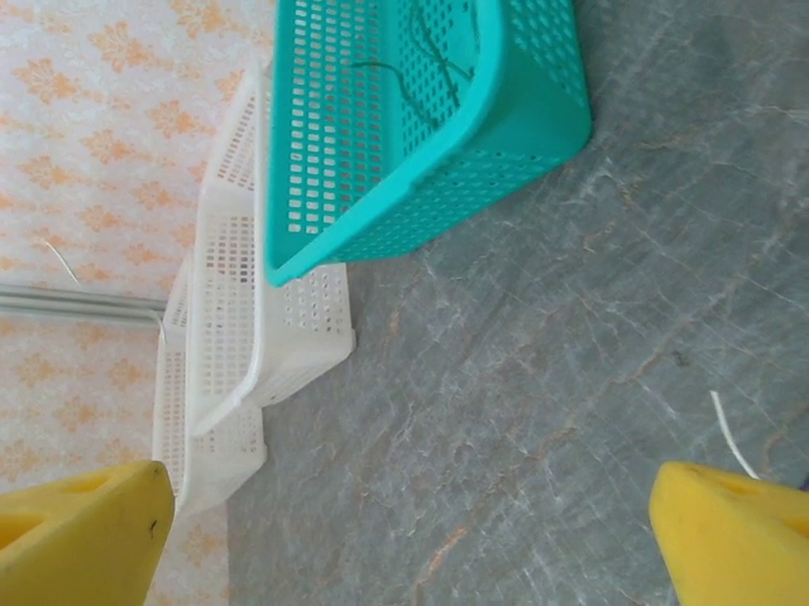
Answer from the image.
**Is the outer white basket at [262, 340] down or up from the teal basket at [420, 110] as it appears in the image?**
down

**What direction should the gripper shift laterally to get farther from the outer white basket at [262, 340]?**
right

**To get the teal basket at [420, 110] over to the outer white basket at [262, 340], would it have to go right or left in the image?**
left

